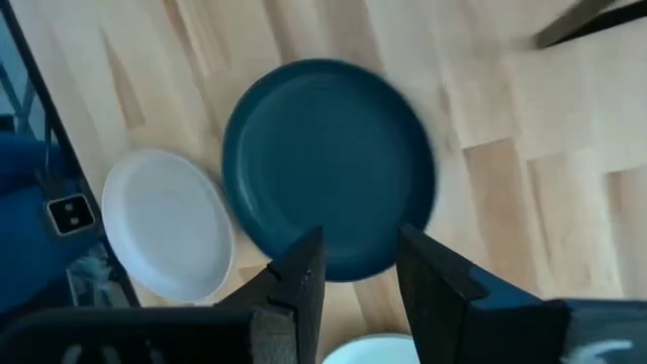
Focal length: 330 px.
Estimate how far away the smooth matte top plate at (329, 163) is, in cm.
29.2
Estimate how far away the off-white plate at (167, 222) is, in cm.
38.6
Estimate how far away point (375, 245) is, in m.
0.302
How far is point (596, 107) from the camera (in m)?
0.237
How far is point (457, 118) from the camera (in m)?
0.268
